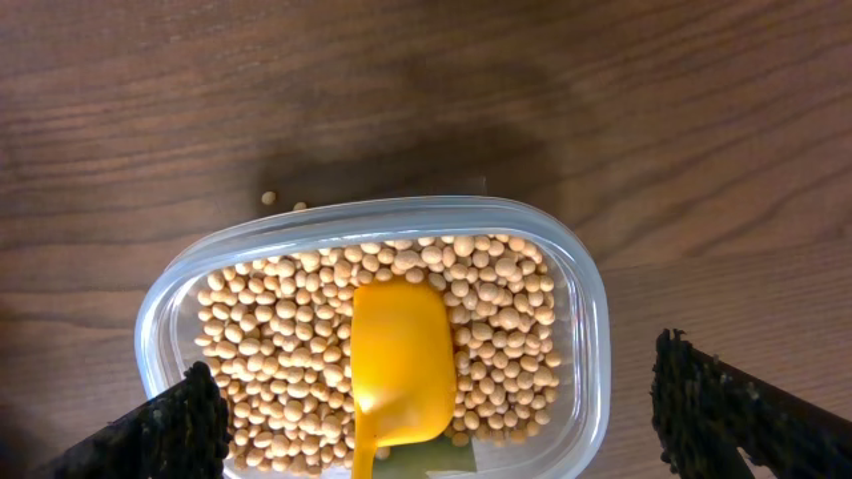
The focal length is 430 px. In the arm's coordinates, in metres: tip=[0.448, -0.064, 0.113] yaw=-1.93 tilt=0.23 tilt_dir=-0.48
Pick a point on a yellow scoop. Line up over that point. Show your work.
Yellow scoop: at (404, 367)
Where the gripper would land: (417, 296)
Gap right in the image ≈ -0.005 m
Gap up in the image ≈ -0.024 m
Image right, in the arm's axes = (cos(yaw), sin(yaw)) = (cos(-1.93), sin(-1.93)) = (-0.352, -0.936)
Image up, in the arm's axes = (-sin(yaw), cos(yaw)) = (0.936, -0.352)
Move = gap right × image right + gap up × image up = -0.005 × (-0.352, -0.936) + (-0.024) × (0.936, -0.352) = (-0.021, 0.013) m
Target = tip + move = (0.448, -0.064) + (-0.021, 0.013) = (0.427, -0.051) m
Distance to move = √((-0.021)² + 0.013²) = 0.025 m
Lined up before the move (within 0.02 m)? 0.025 ≥ 0.02, so no
